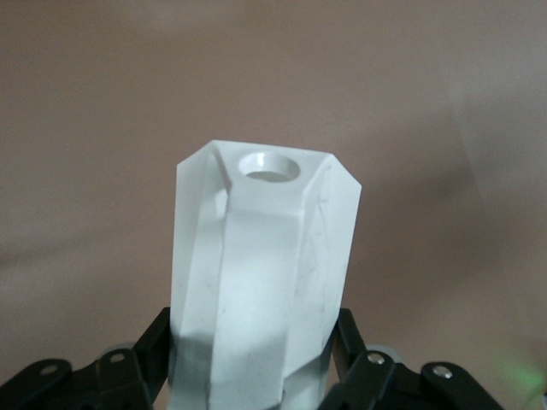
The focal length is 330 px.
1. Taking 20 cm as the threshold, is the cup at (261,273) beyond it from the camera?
No.
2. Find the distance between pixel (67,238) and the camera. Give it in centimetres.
44.5 cm.
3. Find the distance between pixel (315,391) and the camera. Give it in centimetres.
12.7 cm.
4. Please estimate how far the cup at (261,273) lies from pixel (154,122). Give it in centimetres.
44.7 cm.
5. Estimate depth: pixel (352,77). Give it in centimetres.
58.3 cm.
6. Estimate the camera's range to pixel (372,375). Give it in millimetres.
101 mm.
